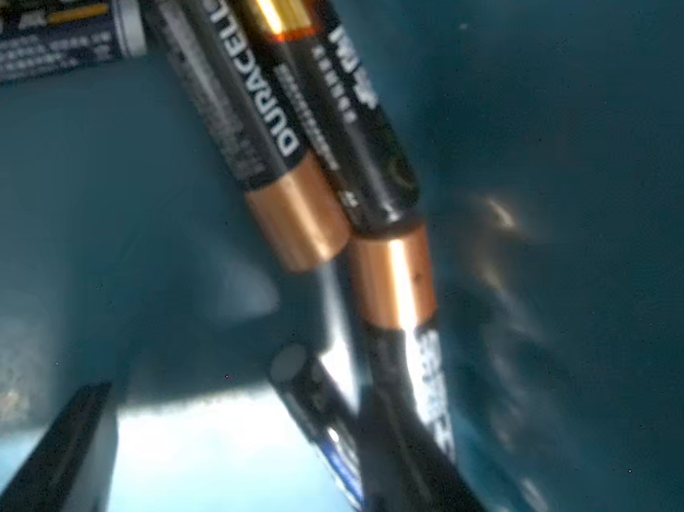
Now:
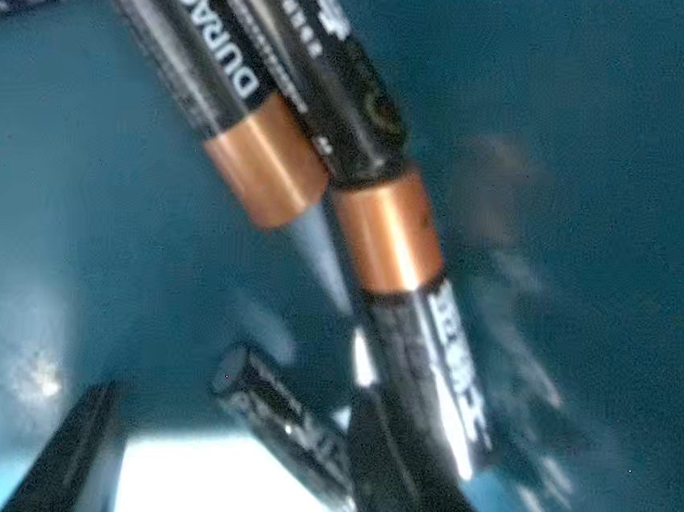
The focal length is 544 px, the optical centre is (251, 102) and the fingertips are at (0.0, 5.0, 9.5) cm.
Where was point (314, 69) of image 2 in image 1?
[347, 133]
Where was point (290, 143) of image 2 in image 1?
[320, 196]
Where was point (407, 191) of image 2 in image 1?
[416, 242]
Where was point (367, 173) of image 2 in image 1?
[383, 224]
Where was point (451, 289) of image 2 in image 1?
[439, 329]
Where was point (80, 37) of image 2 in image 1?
[138, 92]
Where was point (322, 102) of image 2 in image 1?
[351, 161]
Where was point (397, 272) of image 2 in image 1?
[396, 314]
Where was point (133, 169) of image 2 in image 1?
[165, 208]
